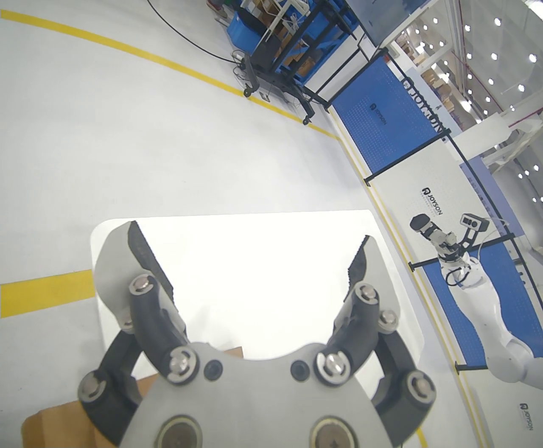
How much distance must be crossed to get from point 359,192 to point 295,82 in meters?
1.627

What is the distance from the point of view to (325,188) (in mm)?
2182

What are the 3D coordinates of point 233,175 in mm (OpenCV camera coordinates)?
(-175, -348, 1368)

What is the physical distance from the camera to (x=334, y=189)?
2311 millimetres

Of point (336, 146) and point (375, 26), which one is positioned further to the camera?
point (336, 146)

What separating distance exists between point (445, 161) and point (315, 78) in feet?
6.898

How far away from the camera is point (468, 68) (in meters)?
3.644

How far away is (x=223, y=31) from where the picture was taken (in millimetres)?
2312

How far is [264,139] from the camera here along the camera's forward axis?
181.7 cm

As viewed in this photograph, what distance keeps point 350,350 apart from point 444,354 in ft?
12.172

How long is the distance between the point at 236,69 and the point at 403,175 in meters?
2.549

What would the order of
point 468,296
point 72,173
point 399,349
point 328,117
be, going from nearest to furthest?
point 399,349
point 468,296
point 72,173
point 328,117

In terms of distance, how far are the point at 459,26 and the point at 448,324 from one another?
5167 millimetres

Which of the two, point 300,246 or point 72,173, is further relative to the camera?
point 72,173

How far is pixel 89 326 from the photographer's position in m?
0.636

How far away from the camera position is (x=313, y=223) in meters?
0.568

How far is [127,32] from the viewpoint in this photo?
131.0 cm

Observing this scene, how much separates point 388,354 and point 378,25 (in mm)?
3017

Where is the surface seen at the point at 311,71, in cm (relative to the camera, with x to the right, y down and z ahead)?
(71.9, -216.3, 273.2)

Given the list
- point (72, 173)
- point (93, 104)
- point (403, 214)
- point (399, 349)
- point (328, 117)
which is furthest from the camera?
point (328, 117)

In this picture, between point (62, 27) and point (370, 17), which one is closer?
point (62, 27)

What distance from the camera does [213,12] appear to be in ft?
7.767

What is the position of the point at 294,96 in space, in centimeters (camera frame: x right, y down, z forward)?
(42.7, -159.6, 241.8)
